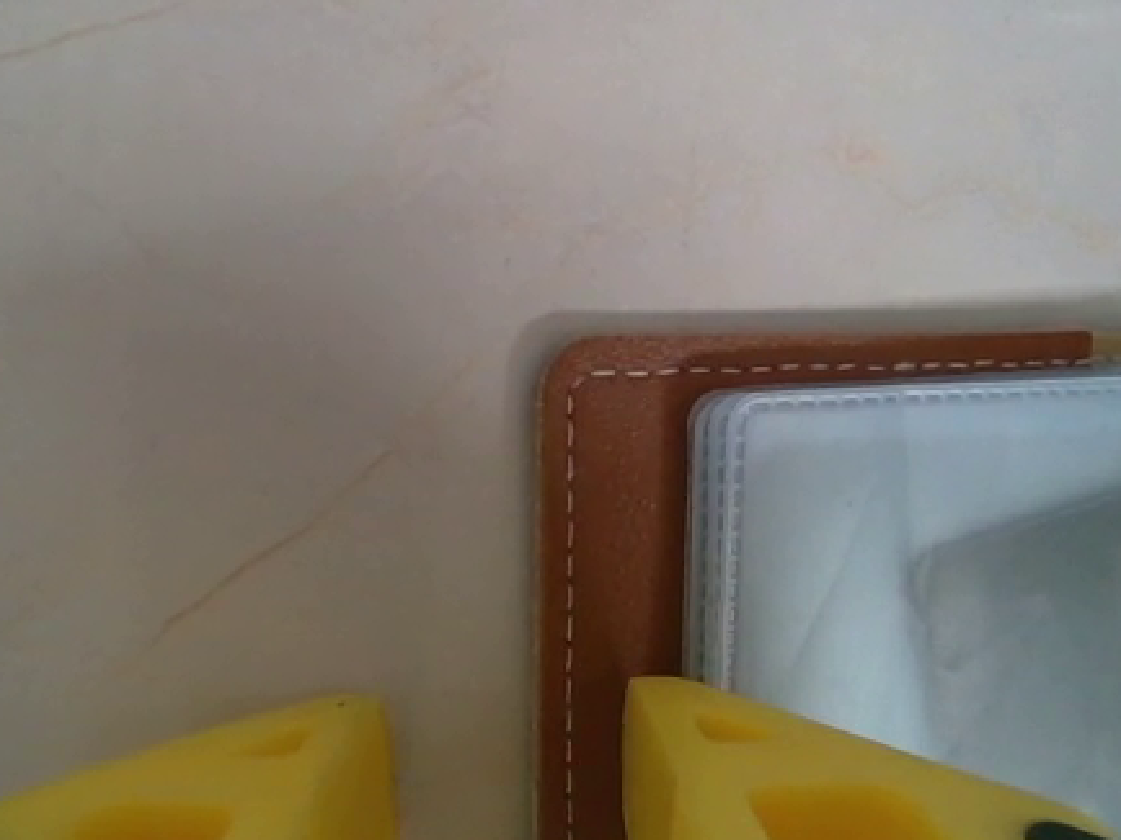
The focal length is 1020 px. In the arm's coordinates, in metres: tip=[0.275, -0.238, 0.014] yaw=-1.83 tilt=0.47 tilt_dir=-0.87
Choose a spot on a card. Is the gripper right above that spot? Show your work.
Card: pixel (1099, 624)
Going straight down, the gripper lands at: (496, 728)
Error right in the image ≈ 0.059 m
Error up in the image ≈ 0.006 m
Image right, in the arm's axes = (cos(yaw), sin(yaw)) = (cos(-1.83), sin(-1.83)) = (-0.256, -0.967)
Image up, in the arm's axes = (-sin(yaw), cos(yaw)) = (0.967, -0.256)
Move = error right · image right + error up · image up = 0.059 · (-0.256, -0.967) + 0.006 · (0.967, -0.256) = (-0.009, -0.059) m
Goal = tip + move = (0.275, -0.238) + (-0.009, -0.059) = (0.266, -0.297) m
Distance to move = √((-0.009)² + (-0.059)²) = 0.060 m
Lined up (within 0.02 m)? 0.060 ≥ 0.02, so no
